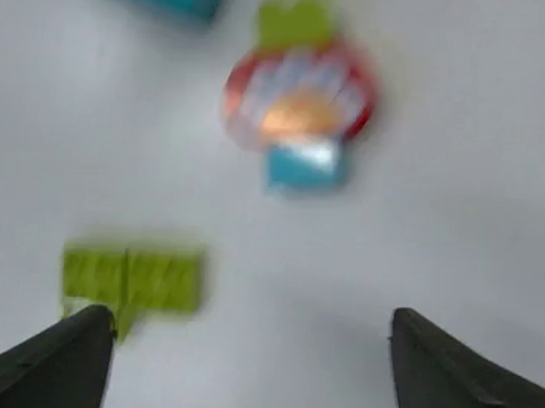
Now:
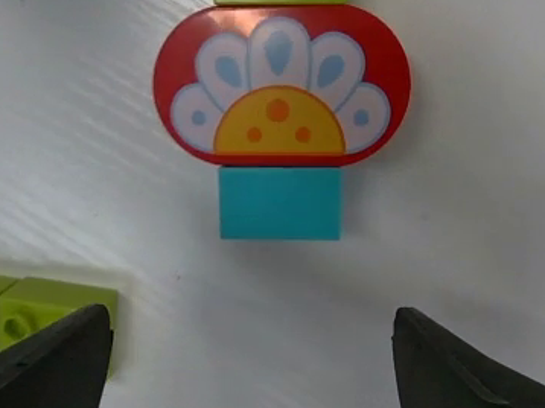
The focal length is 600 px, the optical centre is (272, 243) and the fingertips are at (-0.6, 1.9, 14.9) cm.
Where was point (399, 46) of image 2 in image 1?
[366, 61]
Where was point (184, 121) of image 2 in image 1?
[244, 114]
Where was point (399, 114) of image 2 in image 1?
[370, 99]
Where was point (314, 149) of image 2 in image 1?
[321, 121]
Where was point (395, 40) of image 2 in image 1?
[365, 60]
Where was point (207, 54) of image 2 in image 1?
[256, 76]
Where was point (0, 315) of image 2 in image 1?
[130, 262]
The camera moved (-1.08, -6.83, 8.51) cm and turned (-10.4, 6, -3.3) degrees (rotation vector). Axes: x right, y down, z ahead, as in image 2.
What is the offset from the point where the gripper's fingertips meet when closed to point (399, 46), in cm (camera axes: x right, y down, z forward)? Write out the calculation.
Match in image 1: (366, 61)
Lens distortion: small
Corrected for the turn = (366, 61) rotated by (10.4, -6, 3.3) degrees = (321, -59)
Shift in y = -59 - 46 = -105 px
Pixels from centre = -59 - 243 = -302 px
Depth = (focal length * move down - pixels from centre * move ahead) / shift = (600 * (-6.83) - (-302) * 8.51) / (-105) = (-4098 - (-2570.02)) / (-105) = -1527.98 / (-105) = 14.6 cm
Right of the camera = (x - centre x) * depth / focal length = (399 - 272) * 14.6 / 600 = 3.1 cm
Down from the camera = (y - centre y) * depth / focal length = (46 - 243) * 14.6 / 600 = -4.8 cm
From the fingertips = (right, down, depth) - fingertips = (3.1, -4.8, 14.6) - (-0.6, 1.9, 14.9) = (3.7, -6.7, -0.3) cm
Between the fingers? no
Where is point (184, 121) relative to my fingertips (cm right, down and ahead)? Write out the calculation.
Match in image 1: (244, 114)
Lens distortion: small
Corrected for the turn = (244, 114) rotated by (10.4, -6, 3.3) degrees = (188, -11)
Shift in y = -11 - 121 = -132 px
Pixels from centre = -11 - 243 = -254 px
Depth = (focal length * move down - pixels from centre * move ahead) / shift = (600 * (-6.83) - (-254) * 8.51) / (-132) = (-4098 - (-2161.54)) / (-132) = -1936.46 / (-132) = 14.7 cm
Right of the camera = (x - centre x) * depth / focal length = (184 - 272) * 14.7 / 600 = -2.2 cm
Down from the camera = (y - centre y) * depth / focal length = (121 - 243) * 14.7 / 600 = -3.0 cm
From the fingertips = (right, down, depth) - fingertips = (-2.2, -3.0, 14.7) - (-0.6, 1.9, 14.9) = (-1.6, -4.9, -0.2) cm
Between the fingers? no
